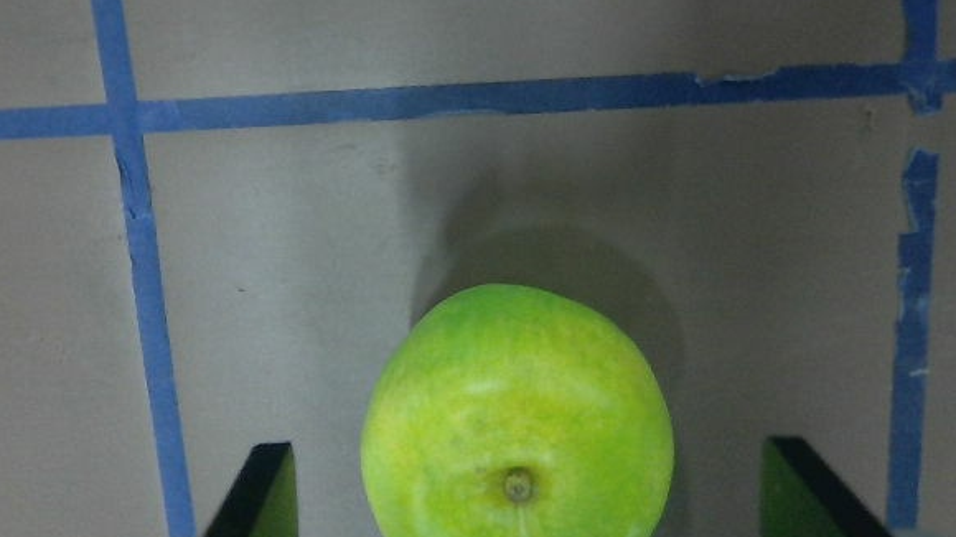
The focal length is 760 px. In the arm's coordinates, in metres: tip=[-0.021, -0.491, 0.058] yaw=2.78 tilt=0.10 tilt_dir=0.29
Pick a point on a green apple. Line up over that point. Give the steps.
Green apple: pixel (516, 438)
Where the gripper would land: (524, 411)
Offset right in the picture ≈ -0.002 m
Offset up in the picture ≈ -0.007 m
Picture right, in the arm's axes = (cos(yaw), sin(yaw)) = (cos(2.78), sin(2.78)) = (-0.935, 0.354)
Picture up, in the arm's axes = (-sin(yaw), cos(yaw)) = (-0.354, -0.935)
Move = offset right × picture right + offset up × picture up = -0.002 × (-0.935, 0.354) + (-0.007) × (-0.354, -0.935) = (0.004, 0.006) m
Goal = tip + move = (-0.021, -0.491) + (0.004, 0.006) = (-0.017, -0.485) m
Length of the move = √(0.004² + 0.006²) = 0.007 m
Lined up before moving (within 0.02 m)? 0.007 < 0.02, so yes
